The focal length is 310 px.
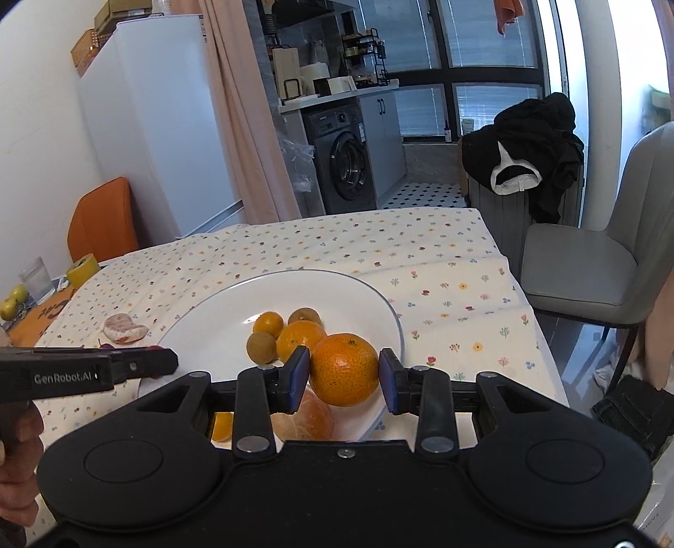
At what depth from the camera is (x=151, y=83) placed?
0.743 metres

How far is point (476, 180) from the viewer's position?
95.3 centimetres

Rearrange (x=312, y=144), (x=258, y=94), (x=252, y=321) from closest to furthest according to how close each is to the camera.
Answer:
(x=252, y=321) → (x=258, y=94) → (x=312, y=144)

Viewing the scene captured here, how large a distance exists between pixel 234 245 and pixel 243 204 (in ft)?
2.788

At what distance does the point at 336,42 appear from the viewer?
2134 millimetres

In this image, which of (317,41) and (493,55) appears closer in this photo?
(493,55)

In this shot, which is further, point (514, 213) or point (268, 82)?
point (268, 82)

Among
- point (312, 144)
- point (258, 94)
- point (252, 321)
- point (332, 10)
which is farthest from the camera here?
point (332, 10)

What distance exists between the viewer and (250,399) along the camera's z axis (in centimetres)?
7.4

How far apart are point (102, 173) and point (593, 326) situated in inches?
87.89

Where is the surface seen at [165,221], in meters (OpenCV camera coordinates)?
(-0.636, -0.202, 0.964)

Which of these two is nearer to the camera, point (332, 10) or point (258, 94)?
point (258, 94)

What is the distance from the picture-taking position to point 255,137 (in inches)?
44.30

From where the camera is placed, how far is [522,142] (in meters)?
0.813

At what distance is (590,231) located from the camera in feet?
2.705

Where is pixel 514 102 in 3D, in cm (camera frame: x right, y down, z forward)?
(132.3, -138.8, 192.3)

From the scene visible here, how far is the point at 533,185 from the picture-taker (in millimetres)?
839

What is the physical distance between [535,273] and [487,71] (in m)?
2.017

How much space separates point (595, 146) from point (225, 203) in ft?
4.493

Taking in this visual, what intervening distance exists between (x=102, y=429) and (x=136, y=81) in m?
1.123

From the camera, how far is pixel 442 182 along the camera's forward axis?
8.216 ft

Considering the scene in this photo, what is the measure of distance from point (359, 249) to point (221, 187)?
3.098 ft

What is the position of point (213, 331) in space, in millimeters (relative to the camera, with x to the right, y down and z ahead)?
(-120, 48, 264)
